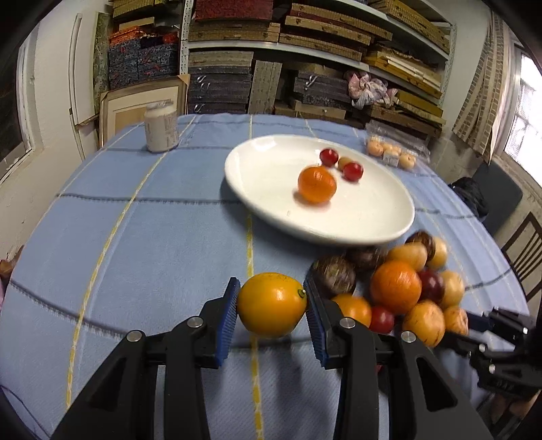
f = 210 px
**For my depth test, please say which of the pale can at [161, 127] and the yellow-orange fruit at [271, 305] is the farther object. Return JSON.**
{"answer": "pale can"}

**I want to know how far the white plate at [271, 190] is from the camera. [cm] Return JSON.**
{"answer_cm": 26.0}

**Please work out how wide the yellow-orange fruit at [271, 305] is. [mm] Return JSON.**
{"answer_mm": 36}

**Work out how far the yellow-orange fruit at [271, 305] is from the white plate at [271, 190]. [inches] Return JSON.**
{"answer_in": 7.3}

